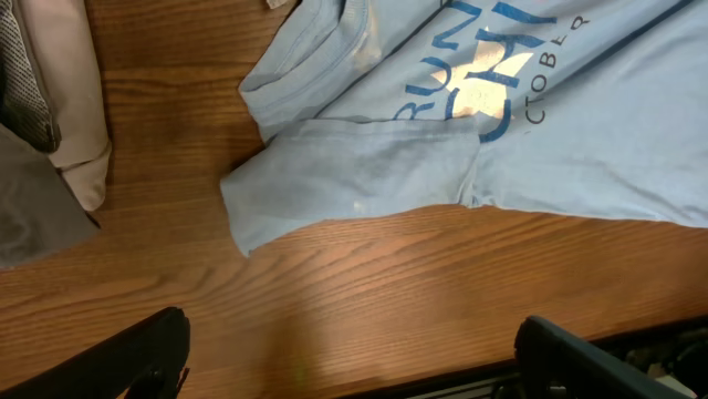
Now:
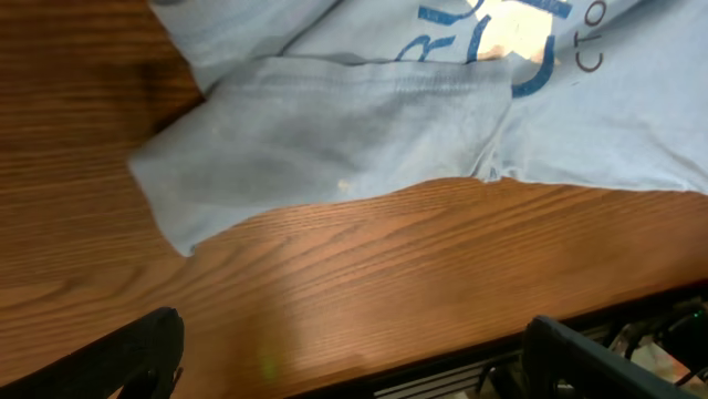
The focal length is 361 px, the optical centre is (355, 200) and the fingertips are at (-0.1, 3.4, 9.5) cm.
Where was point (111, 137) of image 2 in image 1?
[203, 172]
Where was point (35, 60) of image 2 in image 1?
[169, 125]
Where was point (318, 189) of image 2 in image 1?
[340, 207]
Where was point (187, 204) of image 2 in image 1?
[252, 215]
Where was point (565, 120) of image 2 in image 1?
[529, 159]
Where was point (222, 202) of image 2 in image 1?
[274, 214]
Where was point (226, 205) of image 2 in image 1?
[276, 216]
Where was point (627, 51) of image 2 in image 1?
[562, 109]
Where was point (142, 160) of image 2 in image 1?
[227, 182]
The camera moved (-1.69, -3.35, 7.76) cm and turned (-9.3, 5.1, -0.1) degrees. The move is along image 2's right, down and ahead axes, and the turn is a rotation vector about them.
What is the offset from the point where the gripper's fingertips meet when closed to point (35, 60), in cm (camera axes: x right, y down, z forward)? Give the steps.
In image 1: (169, 125)
Lens distortion: small
With the camera's turn undone = (169, 125) rotated by (9.3, -5.1, 0.1) degrees = (115, 55)
Shift in x = 115 - 35 = 80 px
Pixels from centre = 115 - 355 = -240 px
Depth = (focal length * move right - pixels from centre * move ahead) / shift = (361 * (-1.69) - (-240) * 7.76) / 80 = (-610.09 - (-1862.4)) / 80 = 1252.31 / 80 = 15.7 cm
Right of the camera ~ -14.1 cm
Down from the camera ~ -6.1 cm
From the fingertips = (right, down, depth) - fingertips = (-14.1, -6.1, 15.7) - (-0.1, 3.4, 9.5) = (-14.0, -9.5, 6.2) cm
If I closed now, would that point be between the fingertips? no
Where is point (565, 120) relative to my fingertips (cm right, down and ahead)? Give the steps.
In image 1: (529, 159)
Lens distortion: small
With the camera's turn undone = (529, 159) rotated by (9.3, -5.1, 0.1) degrees = (496, 101)
Shift in x = 496 - 565 = -69 px
Pixels from centre = 496 - 355 = 141 px
Depth = (focal length * move right - pixels from centre * move ahead) / shift = (361 * (-1.69) - 141 * 7.76) / (-69) = (-610.09 - 1094.16) / (-69) = -1704.25 / (-69) = 24.7 cm
Right of the camera ~ 14.6 cm
Down from the camera ~ -5.5 cm
From the fingertips = (right, down, depth) - fingertips = (14.6, -5.5, 24.7) - (-0.1, 3.4, 9.5) = (14.7, -8.9, 15.2) cm
If I closed now, would that point be between the fingertips? no
